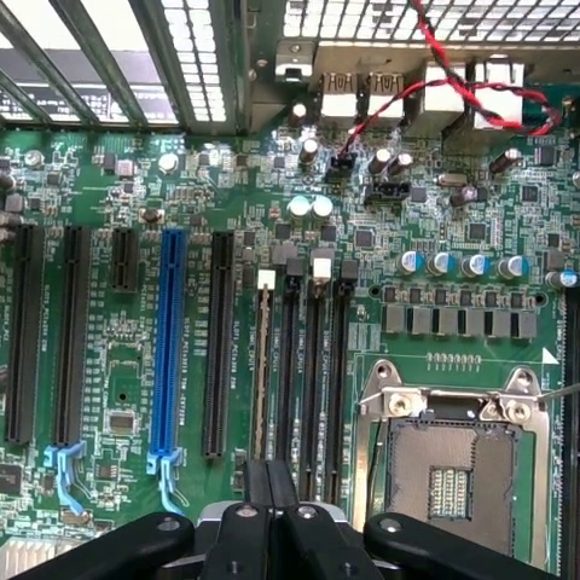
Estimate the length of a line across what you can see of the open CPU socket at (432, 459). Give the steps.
Real size ≈ 7.6 cm
Endpoints: (356, 456), (548, 466)
Size in the image = sqrt((548 - 356)^2 + (466 - 456)^2) = 192 px
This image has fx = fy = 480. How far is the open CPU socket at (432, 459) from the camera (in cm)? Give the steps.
Depth = focal length * real size / size in the image = 480 * 7.6 / 192 = 19.0 cm
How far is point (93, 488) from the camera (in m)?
0.20
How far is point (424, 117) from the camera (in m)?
0.18
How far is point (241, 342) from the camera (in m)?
0.20
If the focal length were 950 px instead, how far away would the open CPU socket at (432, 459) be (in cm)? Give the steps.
Depth = focal length * real size / size in the image = 950 * 7.6 / 192 = 37.6 cm
